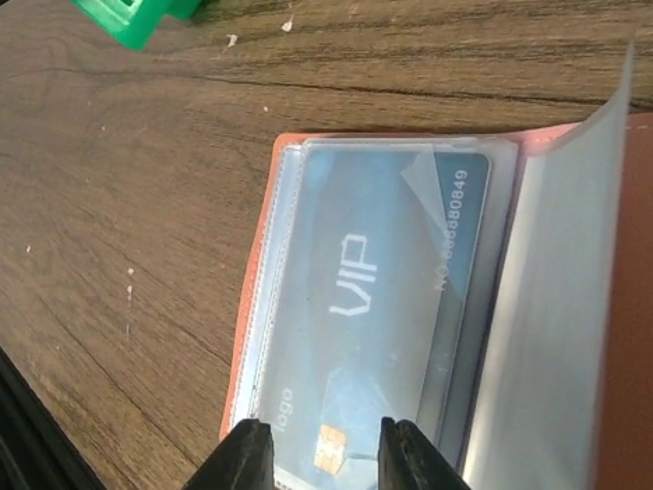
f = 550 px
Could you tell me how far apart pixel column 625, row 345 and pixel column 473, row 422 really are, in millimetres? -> Approx. 34 millimetres.
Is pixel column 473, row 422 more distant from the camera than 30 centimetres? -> No.
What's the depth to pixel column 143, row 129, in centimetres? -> Approx. 26.0 centimetres.
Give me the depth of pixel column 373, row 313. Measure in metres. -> Approx. 0.131 metres.
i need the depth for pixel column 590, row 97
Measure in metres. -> Approx. 0.119 metres.
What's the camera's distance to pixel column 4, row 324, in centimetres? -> Approx. 35.1 centimetres.
